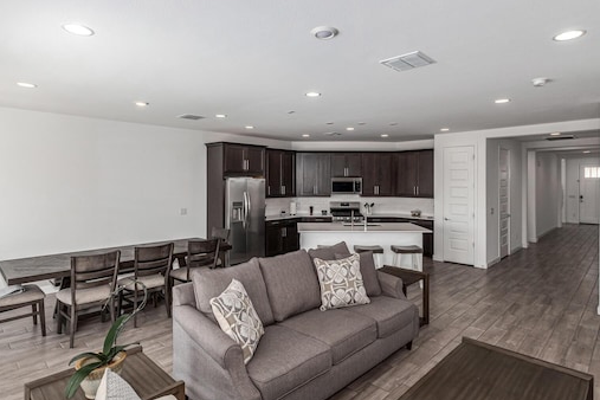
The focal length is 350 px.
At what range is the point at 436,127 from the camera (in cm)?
624

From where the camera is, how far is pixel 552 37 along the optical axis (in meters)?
2.33

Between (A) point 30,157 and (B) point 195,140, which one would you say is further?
(B) point 195,140

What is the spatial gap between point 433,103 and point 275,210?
476 centimetres

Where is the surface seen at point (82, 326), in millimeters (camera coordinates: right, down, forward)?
(-2534, 1457, 4062)

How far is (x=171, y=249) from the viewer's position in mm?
4341

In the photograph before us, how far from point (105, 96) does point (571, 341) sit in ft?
18.7

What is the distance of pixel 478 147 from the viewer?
6.64m

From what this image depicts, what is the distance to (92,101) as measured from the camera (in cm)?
415

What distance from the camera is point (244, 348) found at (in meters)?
2.32

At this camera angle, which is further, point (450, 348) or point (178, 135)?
point (178, 135)

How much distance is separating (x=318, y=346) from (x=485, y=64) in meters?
2.65

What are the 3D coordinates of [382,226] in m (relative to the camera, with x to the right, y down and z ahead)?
(1.41, 0.44, 5.92)

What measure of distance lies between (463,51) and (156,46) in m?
2.29

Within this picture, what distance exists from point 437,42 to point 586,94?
2.69 metres

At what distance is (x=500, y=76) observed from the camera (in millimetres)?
3230

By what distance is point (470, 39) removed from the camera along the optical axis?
2364 mm

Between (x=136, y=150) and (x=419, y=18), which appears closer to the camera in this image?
(x=419, y=18)

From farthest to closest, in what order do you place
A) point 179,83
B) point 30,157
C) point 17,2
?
point 30,157, point 179,83, point 17,2

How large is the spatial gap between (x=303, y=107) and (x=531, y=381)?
359cm

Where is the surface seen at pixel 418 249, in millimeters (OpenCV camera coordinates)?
(1845, 756, 5451)

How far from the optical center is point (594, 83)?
3462 mm

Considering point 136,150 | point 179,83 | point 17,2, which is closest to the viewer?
point 17,2
